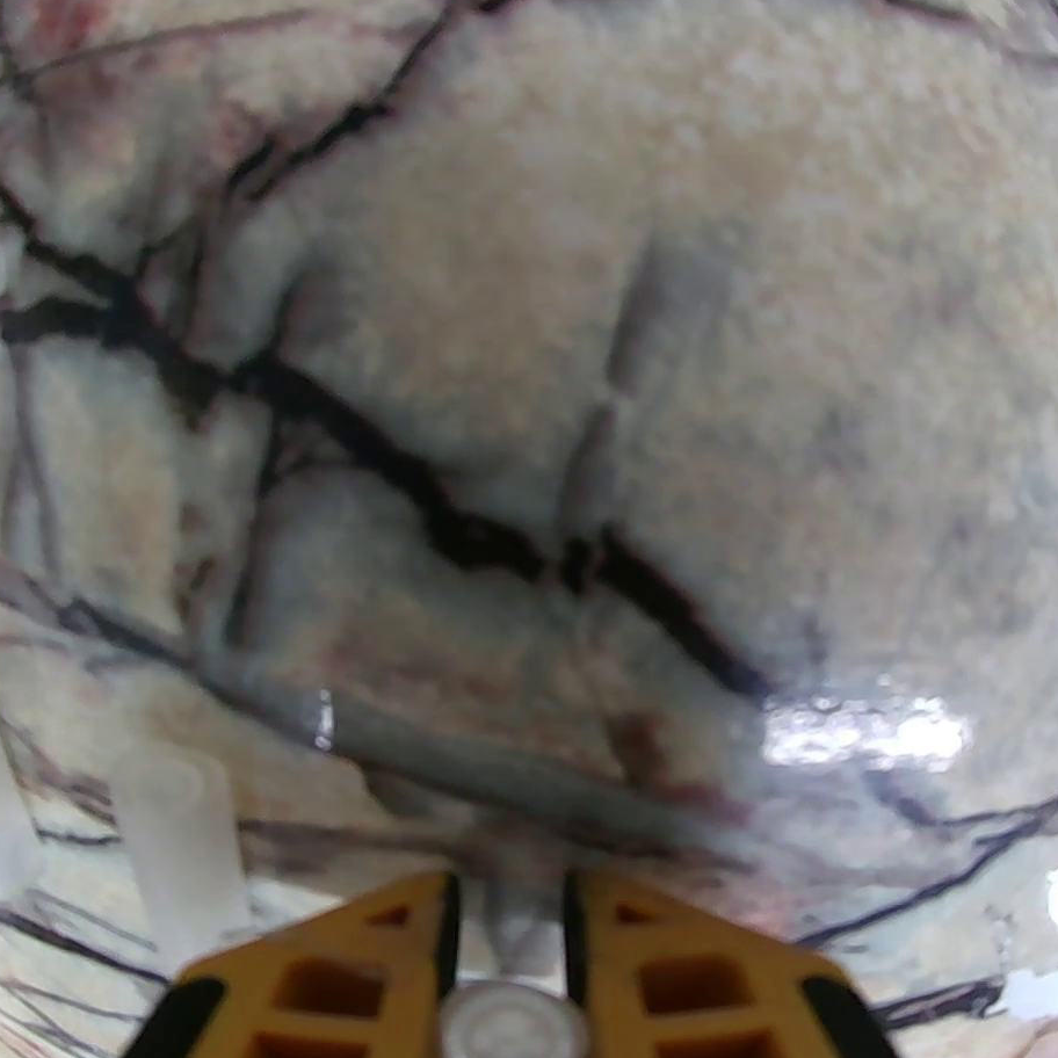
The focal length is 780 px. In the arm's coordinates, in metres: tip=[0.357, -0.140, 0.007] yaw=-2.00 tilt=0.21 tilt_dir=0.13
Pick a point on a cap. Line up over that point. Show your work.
Cap: pixel (512, 1038)
Spot straight below the gripper: (471, 875)
Offset right in the image ≈ 0.007 m
Offset up in the image ≈ 0.006 m, after correcting for the viewing angle (in raw pixels, the point is below the landing spot)
Image right, in the arm's axes = (cos(yaw), sin(yaw)) = (cos(-2.00), sin(-2.00)) = (-0.416, -0.909)
Image up, in the arm's axes = (-sin(yaw), cos(yaw)) = (0.909, -0.416)
Move = offset right * image right + offset up * image up = 0.007 * (-0.416, -0.909) + 0.006 * (0.909, -0.416) = (0.003, -0.009) m
New position = tip + move = (0.357, -0.140) + (0.003, -0.009) = (0.360, -0.149) m
Distance to move = sqrt(0.003^2 + (-0.009)^2) = 0.009 m
Already lined up (within 0.02 m)? 0.009 < 0.02, so yes
